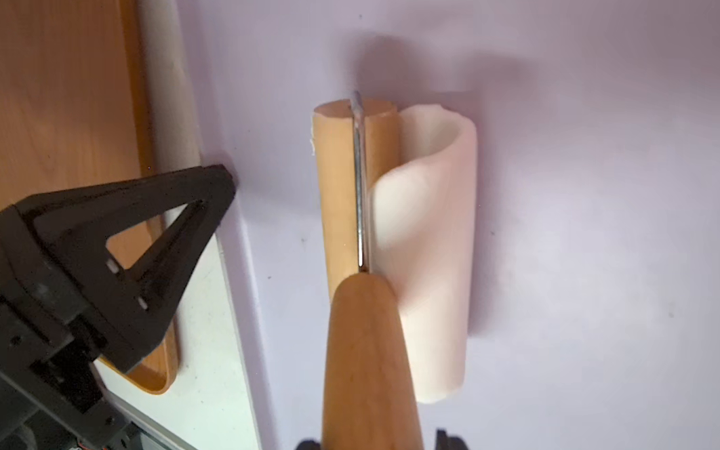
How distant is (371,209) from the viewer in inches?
5.85

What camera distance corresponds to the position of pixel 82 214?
0.597 feet

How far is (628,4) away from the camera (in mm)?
120

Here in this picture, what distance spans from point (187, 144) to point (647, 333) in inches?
8.61

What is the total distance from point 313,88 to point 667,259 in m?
0.14

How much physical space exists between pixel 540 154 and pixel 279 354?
0.18m

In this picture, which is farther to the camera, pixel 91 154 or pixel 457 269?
pixel 91 154

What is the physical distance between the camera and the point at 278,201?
0.22 m

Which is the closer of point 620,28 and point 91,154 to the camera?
point 620,28

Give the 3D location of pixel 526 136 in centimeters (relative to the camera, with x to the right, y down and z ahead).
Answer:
(5.6, -2.8, 14.8)

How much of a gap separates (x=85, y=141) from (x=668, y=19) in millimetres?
297

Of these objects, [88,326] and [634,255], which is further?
[88,326]

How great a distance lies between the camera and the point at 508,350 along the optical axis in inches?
7.29

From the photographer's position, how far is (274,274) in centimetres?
24.2

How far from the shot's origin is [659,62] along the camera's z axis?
12.1 cm

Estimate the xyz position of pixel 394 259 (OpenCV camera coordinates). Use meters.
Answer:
(0.011, 0.010, 0.148)

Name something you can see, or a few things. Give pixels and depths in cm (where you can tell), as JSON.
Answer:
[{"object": "roller", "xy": [346, 192], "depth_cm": 15.1}, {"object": "dough", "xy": [434, 255]}]

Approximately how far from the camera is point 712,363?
0.478ft
